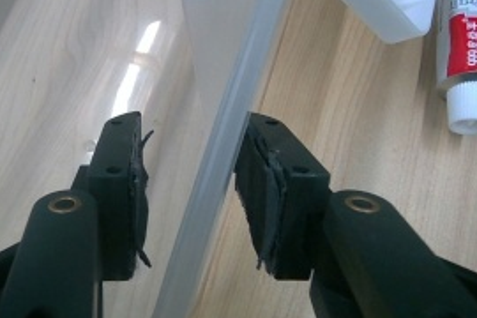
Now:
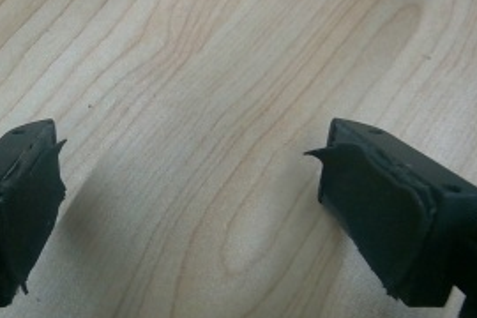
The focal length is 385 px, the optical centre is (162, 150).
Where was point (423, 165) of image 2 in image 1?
on the gripper
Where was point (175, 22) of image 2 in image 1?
out of view
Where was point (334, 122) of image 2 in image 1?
on the gripper
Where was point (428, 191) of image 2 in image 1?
on the gripper
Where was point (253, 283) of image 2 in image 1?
out of view
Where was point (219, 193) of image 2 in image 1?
out of view
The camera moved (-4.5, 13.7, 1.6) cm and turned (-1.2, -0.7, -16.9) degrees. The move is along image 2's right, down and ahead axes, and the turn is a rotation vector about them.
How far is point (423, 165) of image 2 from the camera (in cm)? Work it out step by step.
Match in image 1: it moves with the camera, so can't triangulate
Depth ~ 7.0 cm
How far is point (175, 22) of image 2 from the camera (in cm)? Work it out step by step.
Match in image 1: out of view, so can't triangulate
Depth ~ 12.7 cm
